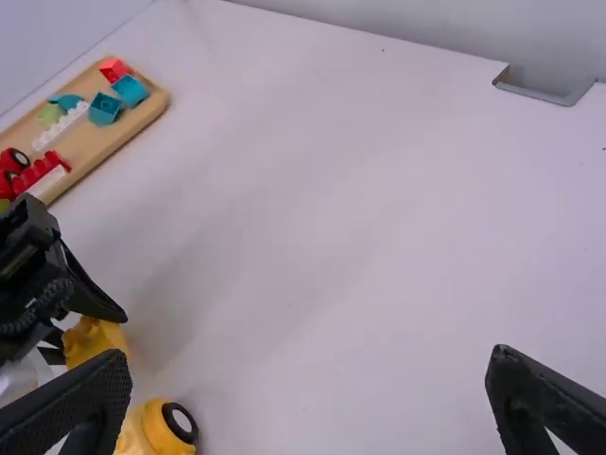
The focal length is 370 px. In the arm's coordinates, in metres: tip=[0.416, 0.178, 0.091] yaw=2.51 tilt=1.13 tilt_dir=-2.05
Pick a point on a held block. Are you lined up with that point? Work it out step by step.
Held block: pixel (95, 342)
Where the gripper would land if lowered vertically: (388, 441)
Gap right in the image ≈ -0.183 m
Gap up in the image ≈ 0.063 m
Image right, in the arm's axes = (cos(yaw), sin(yaw)) = (cos(2.51), sin(2.51)) = (-0.807, 0.590)
Image up, in the arm's axes = (-sin(yaw), cos(yaw)) = (-0.590, -0.807)
Move = gap right × image right + gap up × image up = -0.183 × (-0.807, 0.590) + 0.063 × (-0.590, -0.807) = (0.111, -0.159) m
New position = tip + move = (0.416, 0.178) + (0.111, -0.159) = (0.527, 0.019) m
Length of the move = √(0.111² + (-0.159)²) = 0.194 m
Lined up (within 0.02 m)? 0.194 ≥ 0.02, so no
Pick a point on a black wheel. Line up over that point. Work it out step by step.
Black wheel: pixel (179, 422)
Where the gripper would land if lowered vertically: (388, 441)
Gap right in the image ≈ -0.120 m
Gap up in the image ≈ 0.014 m
Image right, in the arm's axes = (cos(yaw), sin(yaw)) = (cos(2.51), sin(2.51)) = (-0.807, 0.590)
Image up, in the arm's axes = (-sin(yaw), cos(yaw)) = (-0.590, -0.807)
Move = gap right × image right + gap up × image up = -0.120 × (-0.807, 0.590) + 0.014 × (-0.590, -0.807) = (0.089, -0.082) m
New position = tip + move = (0.416, 0.178) + (0.089, -0.082) = (0.505, 0.096) m
Length of the move = √(0.089² + (-0.082)²) = 0.121 m
Lined up to begin with (within 0.02 m)? 0.121 ≥ 0.02, so no
